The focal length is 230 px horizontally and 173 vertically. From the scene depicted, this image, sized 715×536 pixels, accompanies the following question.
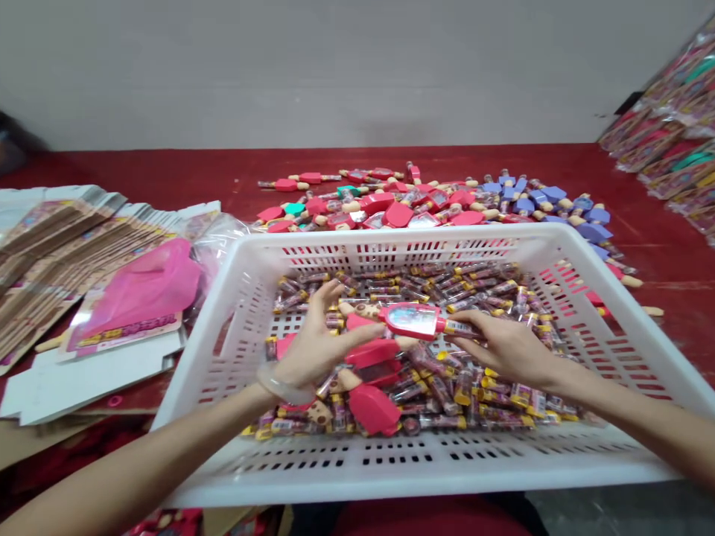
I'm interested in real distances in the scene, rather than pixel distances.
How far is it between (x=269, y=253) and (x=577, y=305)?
579 millimetres

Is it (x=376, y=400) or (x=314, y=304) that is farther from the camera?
(x=376, y=400)

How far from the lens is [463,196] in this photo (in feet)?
1.916

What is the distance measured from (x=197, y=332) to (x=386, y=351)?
0.266 m

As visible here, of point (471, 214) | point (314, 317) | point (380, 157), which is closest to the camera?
point (314, 317)

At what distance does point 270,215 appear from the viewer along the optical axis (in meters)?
0.708

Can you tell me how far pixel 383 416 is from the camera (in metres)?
0.320

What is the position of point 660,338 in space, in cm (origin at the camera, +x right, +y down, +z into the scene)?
(37.7, 11.6, 26.2)

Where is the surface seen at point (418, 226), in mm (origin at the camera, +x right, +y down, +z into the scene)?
(129, -117, 485)

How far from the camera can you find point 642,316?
281 mm

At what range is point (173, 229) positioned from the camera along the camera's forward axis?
27.48 inches

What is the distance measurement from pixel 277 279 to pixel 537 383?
0.490m

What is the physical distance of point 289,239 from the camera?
0.432 meters

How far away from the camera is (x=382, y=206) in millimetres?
518

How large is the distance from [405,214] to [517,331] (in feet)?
1.147

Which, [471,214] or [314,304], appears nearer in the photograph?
[314,304]

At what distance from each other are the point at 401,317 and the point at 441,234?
0.229 m

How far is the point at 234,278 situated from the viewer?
15.23 inches

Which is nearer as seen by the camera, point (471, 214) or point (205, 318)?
point (205, 318)

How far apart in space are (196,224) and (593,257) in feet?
2.993

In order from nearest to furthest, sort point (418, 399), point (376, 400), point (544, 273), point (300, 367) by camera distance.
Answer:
1. point (300, 367)
2. point (376, 400)
3. point (418, 399)
4. point (544, 273)

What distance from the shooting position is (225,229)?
0.649 m

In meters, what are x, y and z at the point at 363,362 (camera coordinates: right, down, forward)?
(0.010, 0.193, 0.363)
